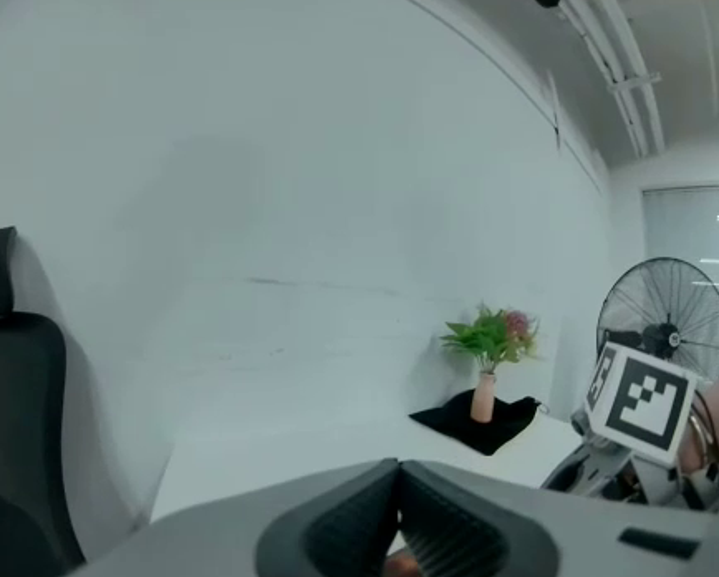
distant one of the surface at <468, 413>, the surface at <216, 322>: surface at <468, 413>
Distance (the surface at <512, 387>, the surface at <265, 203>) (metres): 1.005
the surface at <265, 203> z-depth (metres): 0.481
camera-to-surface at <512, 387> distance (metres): 0.810
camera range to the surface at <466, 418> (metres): 0.547
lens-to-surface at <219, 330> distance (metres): 0.432
